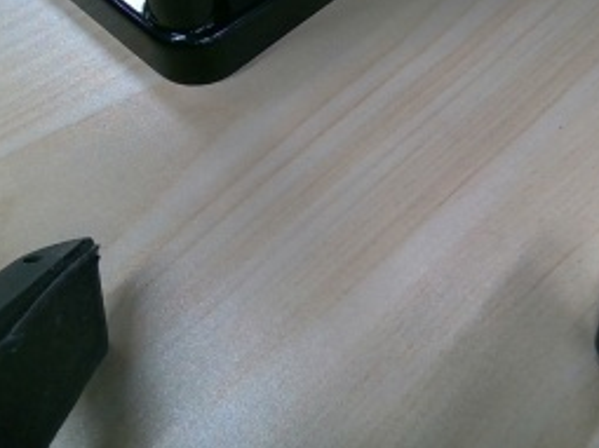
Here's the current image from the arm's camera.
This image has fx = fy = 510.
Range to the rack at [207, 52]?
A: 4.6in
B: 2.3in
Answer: A: 4.6in
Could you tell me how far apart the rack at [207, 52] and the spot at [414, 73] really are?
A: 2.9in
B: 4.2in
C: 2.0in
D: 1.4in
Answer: C: 2.0in
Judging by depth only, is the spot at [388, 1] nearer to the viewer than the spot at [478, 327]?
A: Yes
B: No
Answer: B: No
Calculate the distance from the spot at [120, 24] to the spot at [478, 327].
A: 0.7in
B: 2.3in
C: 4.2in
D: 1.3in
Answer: C: 4.2in
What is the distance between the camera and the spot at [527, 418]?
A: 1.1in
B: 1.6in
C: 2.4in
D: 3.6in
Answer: D: 3.6in
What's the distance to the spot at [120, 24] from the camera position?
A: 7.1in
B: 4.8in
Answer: B: 4.8in
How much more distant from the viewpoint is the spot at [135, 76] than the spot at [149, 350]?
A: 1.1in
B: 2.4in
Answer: A: 1.1in
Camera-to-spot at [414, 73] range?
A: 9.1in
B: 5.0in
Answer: B: 5.0in
